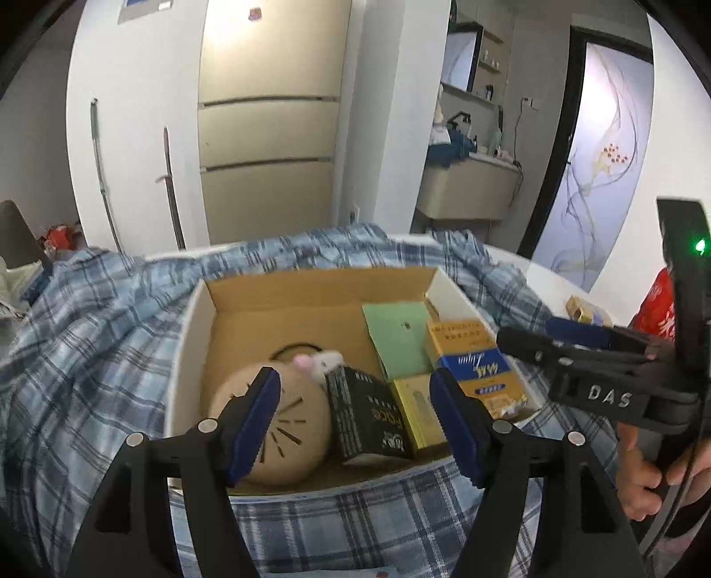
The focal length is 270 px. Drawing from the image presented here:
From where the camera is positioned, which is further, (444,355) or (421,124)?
(421,124)

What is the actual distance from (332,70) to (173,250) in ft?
4.31

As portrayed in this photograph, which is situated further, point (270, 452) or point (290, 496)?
point (270, 452)

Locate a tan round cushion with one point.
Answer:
[275, 427]

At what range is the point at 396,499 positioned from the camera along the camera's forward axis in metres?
0.14

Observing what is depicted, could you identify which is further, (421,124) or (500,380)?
(421,124)

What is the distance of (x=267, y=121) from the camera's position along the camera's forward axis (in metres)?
0.78

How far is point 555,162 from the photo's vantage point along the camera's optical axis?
51.72 inches

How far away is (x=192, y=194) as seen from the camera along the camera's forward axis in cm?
122.1

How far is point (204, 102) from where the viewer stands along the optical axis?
0.64 meters

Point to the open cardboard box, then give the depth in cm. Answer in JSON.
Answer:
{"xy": [311, 294], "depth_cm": 26.1}

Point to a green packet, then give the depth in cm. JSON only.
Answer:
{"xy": [400, 338], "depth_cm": 24.3}

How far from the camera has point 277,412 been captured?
0.15 meters

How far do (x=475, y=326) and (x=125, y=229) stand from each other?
1.76 m

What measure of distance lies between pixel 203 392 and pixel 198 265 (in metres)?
0.18

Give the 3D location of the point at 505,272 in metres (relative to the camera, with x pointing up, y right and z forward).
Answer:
(0.033, 0.184, 0.299)

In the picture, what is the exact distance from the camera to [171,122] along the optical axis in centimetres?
92.5

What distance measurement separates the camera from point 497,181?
55.09 inches

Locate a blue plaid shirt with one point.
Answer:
(89, 338)

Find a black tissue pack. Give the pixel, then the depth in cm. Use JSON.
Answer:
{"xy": [369, 414], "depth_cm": 14.8}

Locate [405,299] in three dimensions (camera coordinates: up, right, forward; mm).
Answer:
(1, 55, 295)

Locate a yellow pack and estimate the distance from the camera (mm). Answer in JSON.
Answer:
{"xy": [418, 418], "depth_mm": 164}

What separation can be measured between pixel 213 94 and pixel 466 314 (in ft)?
3.29
